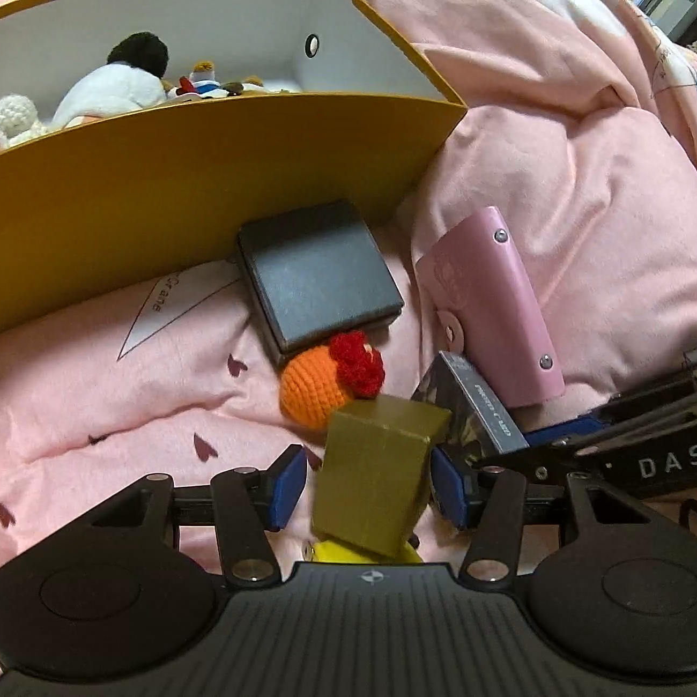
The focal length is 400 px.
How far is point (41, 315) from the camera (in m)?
0.163
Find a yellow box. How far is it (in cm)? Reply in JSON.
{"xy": [182, 177], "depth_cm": 14.6}
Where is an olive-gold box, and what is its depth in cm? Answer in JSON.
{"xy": [378, 475], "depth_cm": 15.2}
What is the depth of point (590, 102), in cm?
20.5
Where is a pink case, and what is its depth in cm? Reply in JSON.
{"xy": [493, 309], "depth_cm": 19.2}
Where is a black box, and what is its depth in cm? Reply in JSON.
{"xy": [316, 276], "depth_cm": 20.5}
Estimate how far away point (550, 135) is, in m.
0.212
